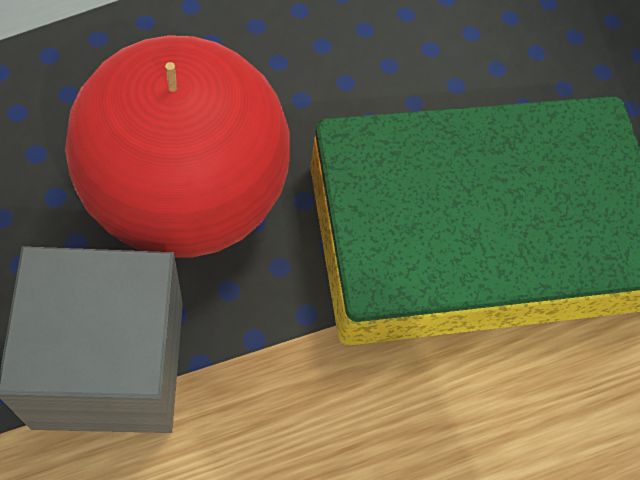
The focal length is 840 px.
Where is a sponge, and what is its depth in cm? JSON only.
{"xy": [478, 217], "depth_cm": 26.9}
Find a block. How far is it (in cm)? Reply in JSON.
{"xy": [93, 340], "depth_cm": 22.7}
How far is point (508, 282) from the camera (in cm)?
26.0
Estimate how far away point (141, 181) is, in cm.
23.7
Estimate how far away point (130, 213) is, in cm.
24.3
